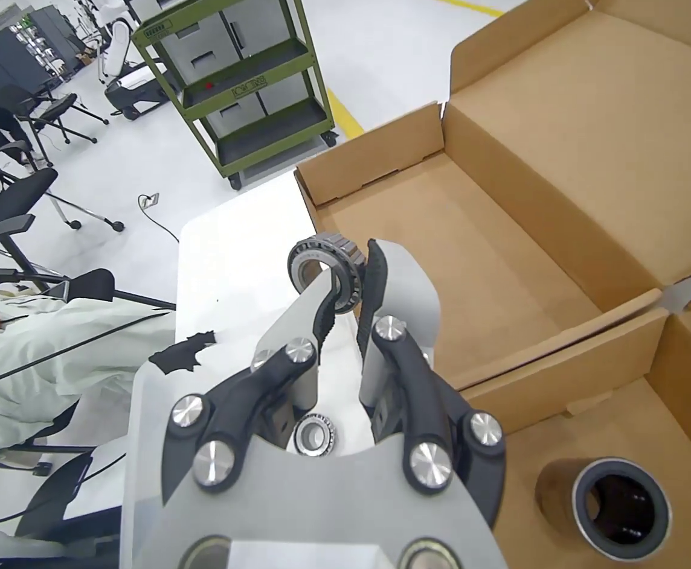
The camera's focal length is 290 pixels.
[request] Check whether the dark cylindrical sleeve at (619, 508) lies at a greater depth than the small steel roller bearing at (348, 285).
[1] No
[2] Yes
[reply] 2
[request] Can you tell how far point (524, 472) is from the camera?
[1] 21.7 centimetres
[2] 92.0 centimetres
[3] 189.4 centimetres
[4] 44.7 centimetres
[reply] 1
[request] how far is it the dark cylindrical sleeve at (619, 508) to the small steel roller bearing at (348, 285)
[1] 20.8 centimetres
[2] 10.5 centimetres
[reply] 1
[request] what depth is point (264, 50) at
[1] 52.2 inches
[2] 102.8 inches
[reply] 1
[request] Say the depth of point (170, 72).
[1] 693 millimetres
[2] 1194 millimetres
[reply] 2
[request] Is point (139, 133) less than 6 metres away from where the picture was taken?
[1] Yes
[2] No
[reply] 1
